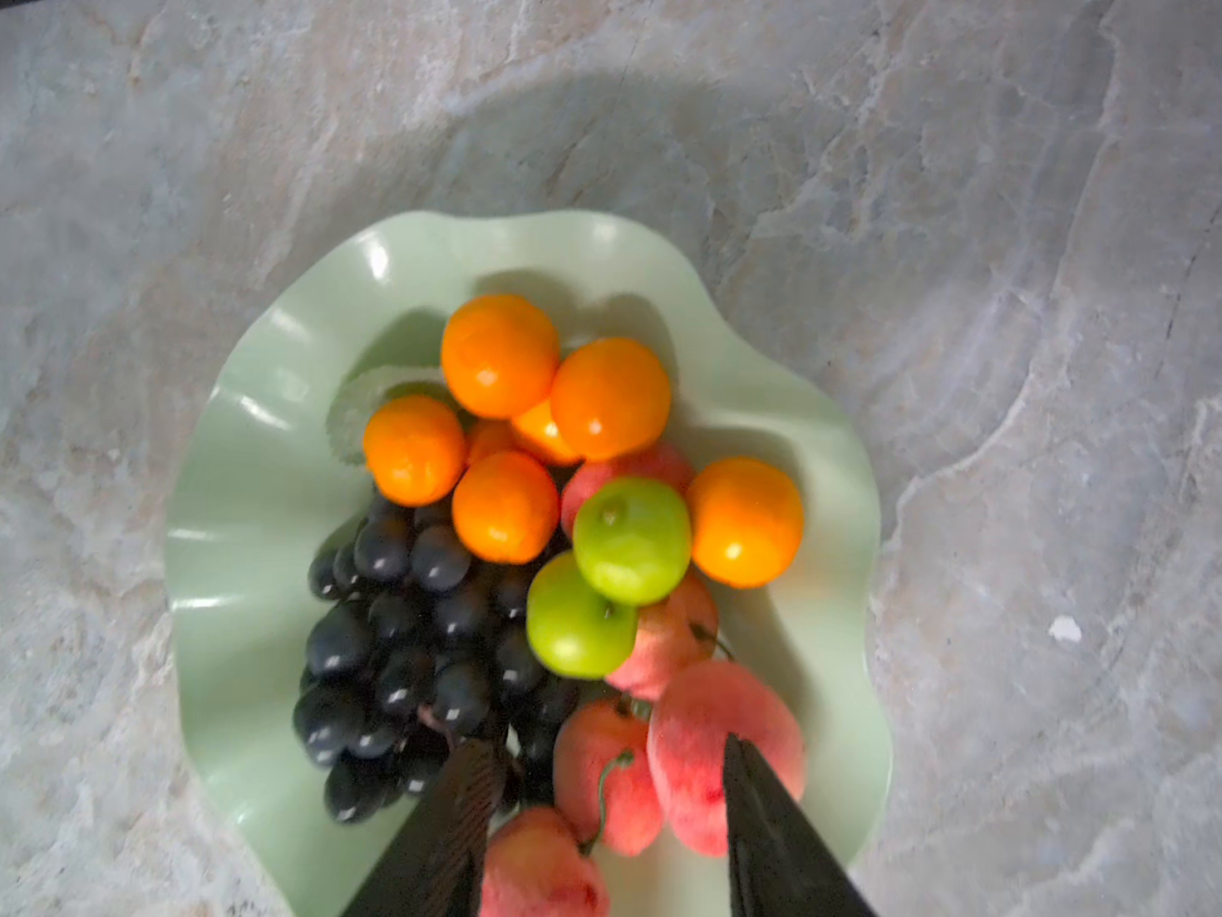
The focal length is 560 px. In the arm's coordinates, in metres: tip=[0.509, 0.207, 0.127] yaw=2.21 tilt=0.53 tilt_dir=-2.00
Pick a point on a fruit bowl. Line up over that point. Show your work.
Fruit bowl: pixel (265, 491)
Where the gripper would land: (661, 634)
Offset right in the image ≈ -0.138 m
Offset up in the image ≈ 0.036 m
Image right, in the arm's axes = (cos(yaw), sin(yaw)) = (cos(2.21), sin(2.21)) = (-0.597, 0.803)
Image up, in the arm's axes = (-sin(yaw), cos(yaw)) = (-0.803, -0.597)
Move = offset right · image right + offset up · image up = -0.138 · (-0.597, 0.803) + 0.036 · (-0.803, -0.597) = (0.053, -0.132) m
Target = tip + move = (0.509, 0.207) + (0.053, -0.132) = (0.562, 0.075) m
Distance to move = √(0.053² + (-0.132)²) = 0.142 m
Already lined up (within 0.02 m)? 0.142 ≥ 0.02, so no
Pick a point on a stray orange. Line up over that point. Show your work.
Stray orange: pixel (415, 446)
Where the gripper would land: (661, 634)
Offset right in the image ≈ -0.072 m
Offset up in the image ≈ 0.051 m
Image right, in the arm's axes = (cos(yaw), sin(yaw)) = (cos(2.21), sin(2.21)) = (-0.597, 0.803)
Image up, in the arm's axes = (-sin(yaw), cos(yaw)) = (-0.803, -0.597)
Move = offset right · image right + offset up · image up = -0.072 · (-0.597, 0.803) + 0.051 · (-0.803, -0.597) = (0.002, -0.088) m
Target = tip + move = (0.509, 0.207) + (0.002, -0.088) = (0.511, 0.119) m
Distance to move = √(0.002² + (-0.088)²) = 0.088 m
Already lined up (within 0.02 m)? 0.088 ≥ 0.02, so no
